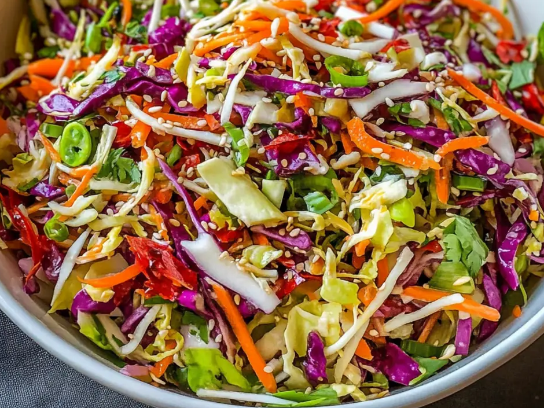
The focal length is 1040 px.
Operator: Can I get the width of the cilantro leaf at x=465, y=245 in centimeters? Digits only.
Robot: 1.6
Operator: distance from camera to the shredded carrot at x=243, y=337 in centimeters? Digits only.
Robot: 39.9
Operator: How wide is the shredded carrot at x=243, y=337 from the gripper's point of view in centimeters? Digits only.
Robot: 0.5
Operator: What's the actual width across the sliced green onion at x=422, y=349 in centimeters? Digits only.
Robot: 0.6
